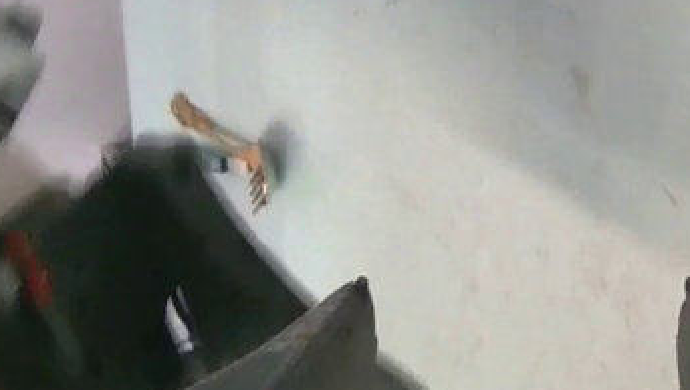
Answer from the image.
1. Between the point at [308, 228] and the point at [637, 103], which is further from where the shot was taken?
the point at [308, 228]
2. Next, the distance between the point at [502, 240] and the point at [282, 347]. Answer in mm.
~261 mm
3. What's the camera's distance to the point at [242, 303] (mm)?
~284 mm
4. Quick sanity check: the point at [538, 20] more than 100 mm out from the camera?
yes
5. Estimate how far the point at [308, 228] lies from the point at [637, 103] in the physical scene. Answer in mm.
~283 mm
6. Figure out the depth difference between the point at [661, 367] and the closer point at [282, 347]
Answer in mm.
~184 mm
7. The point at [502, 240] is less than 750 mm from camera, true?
yes
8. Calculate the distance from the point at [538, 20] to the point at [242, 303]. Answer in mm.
~146 mm
